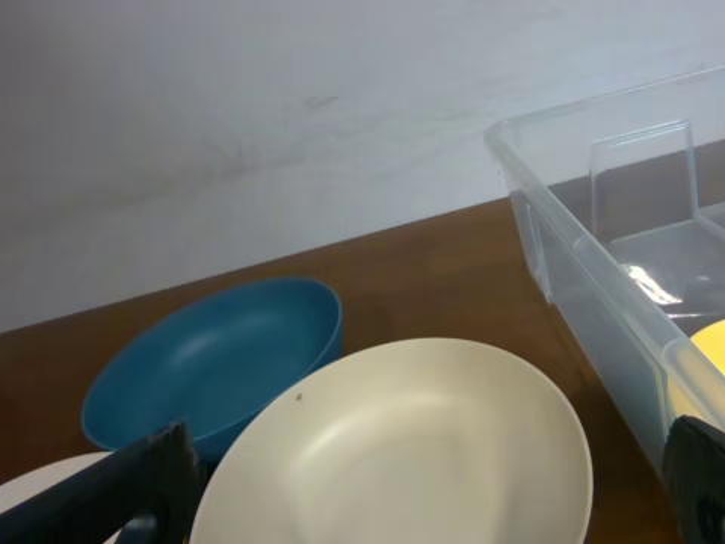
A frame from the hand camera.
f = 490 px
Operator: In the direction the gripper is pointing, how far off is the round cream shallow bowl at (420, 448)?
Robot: Still 16 centimeters.
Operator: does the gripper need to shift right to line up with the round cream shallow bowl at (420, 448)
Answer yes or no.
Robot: no
